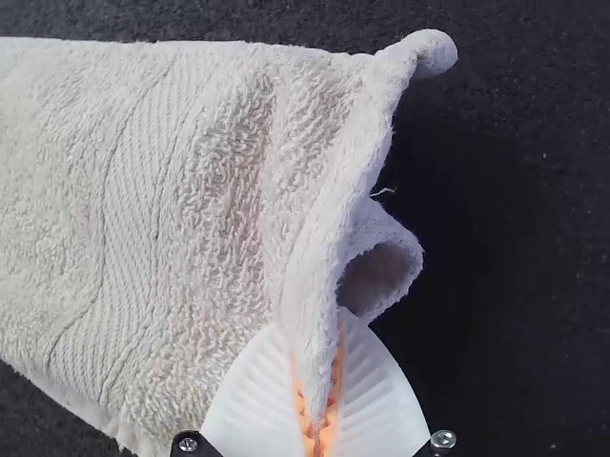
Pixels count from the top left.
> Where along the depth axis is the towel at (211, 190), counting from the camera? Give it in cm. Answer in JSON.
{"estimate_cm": 12.2}
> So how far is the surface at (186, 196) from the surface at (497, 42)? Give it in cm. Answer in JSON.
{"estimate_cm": 9.1}
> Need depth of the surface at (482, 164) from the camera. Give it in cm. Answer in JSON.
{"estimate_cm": 12.0}
